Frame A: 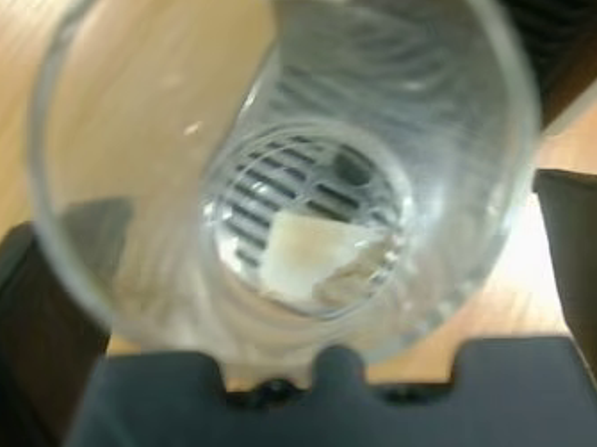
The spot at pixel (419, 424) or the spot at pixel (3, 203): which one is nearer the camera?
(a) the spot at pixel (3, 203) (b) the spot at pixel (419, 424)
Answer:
b
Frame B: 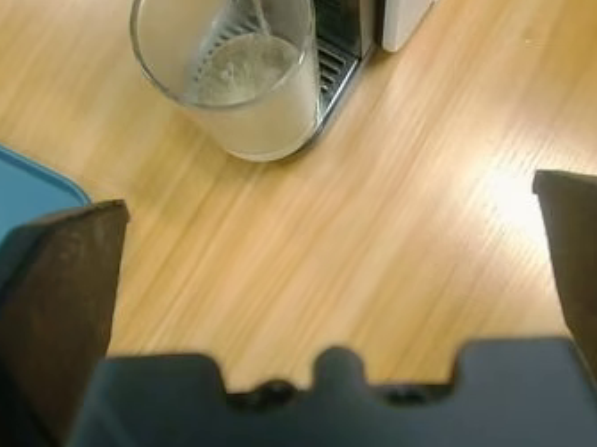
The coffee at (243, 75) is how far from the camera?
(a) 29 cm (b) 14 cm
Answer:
a
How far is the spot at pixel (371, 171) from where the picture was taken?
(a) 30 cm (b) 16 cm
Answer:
a
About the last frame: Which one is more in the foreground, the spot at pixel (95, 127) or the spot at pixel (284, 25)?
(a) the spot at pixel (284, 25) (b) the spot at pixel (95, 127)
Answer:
a
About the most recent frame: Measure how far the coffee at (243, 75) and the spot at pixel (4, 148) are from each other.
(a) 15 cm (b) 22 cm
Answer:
a
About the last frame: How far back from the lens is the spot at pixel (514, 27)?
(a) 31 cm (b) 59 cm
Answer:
a
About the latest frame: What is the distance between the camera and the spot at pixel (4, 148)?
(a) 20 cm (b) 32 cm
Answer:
b
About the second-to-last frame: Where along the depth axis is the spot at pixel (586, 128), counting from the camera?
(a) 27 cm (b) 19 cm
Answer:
b
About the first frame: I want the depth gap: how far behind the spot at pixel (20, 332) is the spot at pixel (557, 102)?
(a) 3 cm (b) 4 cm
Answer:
b
